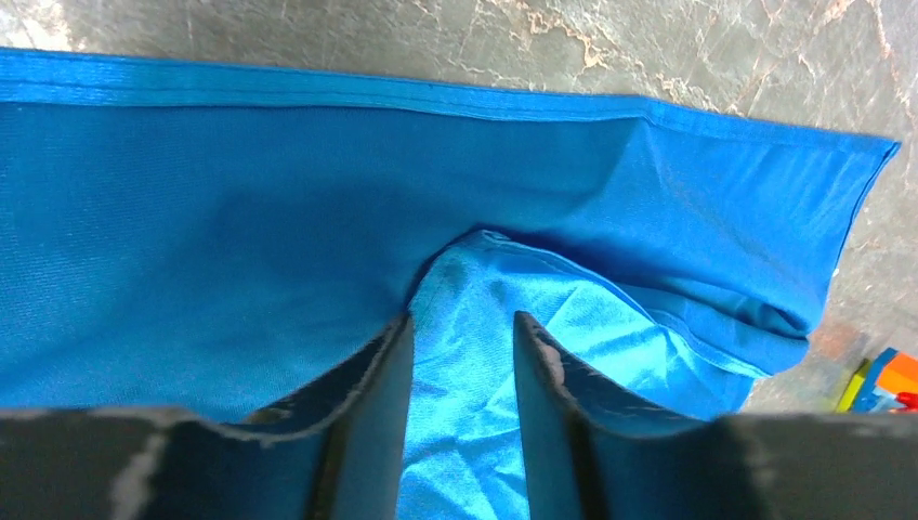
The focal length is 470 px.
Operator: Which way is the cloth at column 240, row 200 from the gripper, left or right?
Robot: Left.
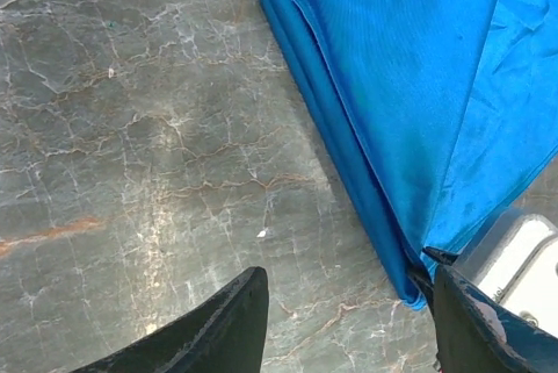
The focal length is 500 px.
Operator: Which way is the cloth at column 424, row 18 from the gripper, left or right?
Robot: Right.
